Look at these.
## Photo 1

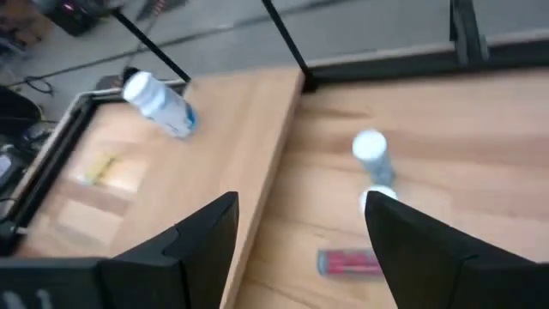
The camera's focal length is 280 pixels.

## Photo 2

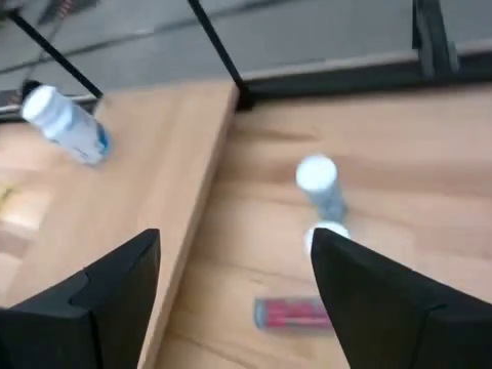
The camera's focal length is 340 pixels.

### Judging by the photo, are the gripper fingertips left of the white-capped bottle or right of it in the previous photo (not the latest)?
left

